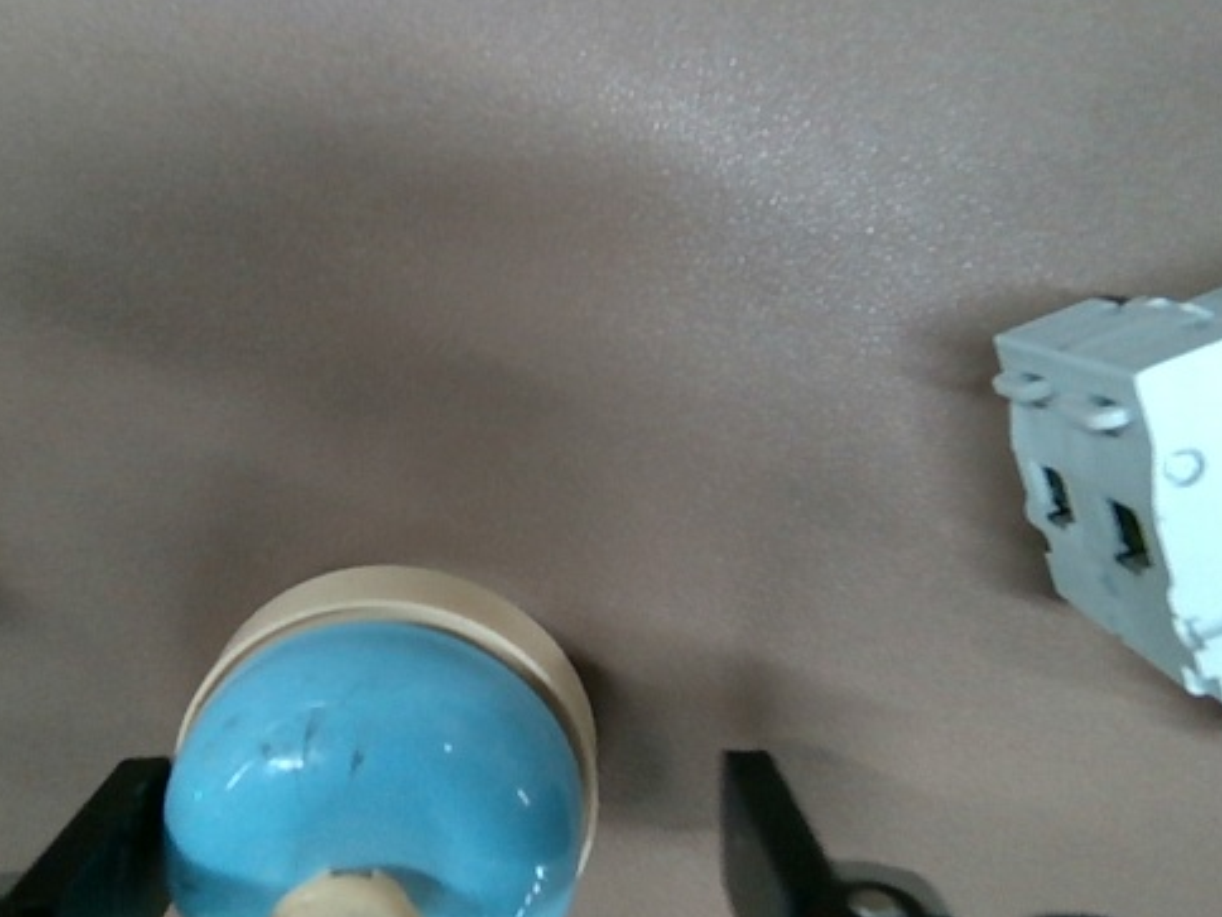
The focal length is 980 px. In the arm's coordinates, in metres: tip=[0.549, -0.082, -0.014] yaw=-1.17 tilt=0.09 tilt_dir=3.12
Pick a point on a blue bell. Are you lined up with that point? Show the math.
Blue bell: at (377, 829)
Going straight down, the gripper lands at: (448, 776)
Error right in the picture: about -0.004 m
Error up in the picture: about 0.019 m, ignoring height (the point only appears below the landing spot because of the viewpoint)
Picture right, in the arm's axes = (cos(yaw), sin(yaw)) = (cos(-1.17), sin(-1.17)) = (0.390, -0.921)
Picture up, in the arm's axes = (-sin(yaw), cos(yaw)) = (0.921, 0.390)
Move = error right * picture right + error up * picture up = -0.004 * (0.390, -0.921) + 0.019 * (0.921, 0.390) = (0.016, 0.011) m
Target = tip + move = (0.549, -0.082) + (0.016, 0.011) = (0.565, -0.071) m
Length of the move = sqrt(0.016^2 + 0.011^2) = 0.019 m
Lined up (within 0.02 m)? 0.019 < 0.02, so yes
